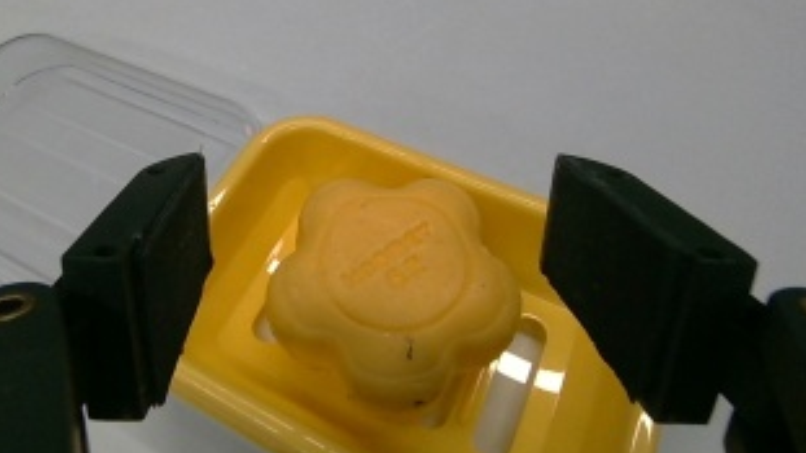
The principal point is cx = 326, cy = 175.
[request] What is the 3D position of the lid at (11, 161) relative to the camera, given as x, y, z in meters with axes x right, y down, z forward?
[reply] -0.127, -0.005, 0.226
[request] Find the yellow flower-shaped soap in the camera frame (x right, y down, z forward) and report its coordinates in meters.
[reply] 0.016, 0.031, 0.133
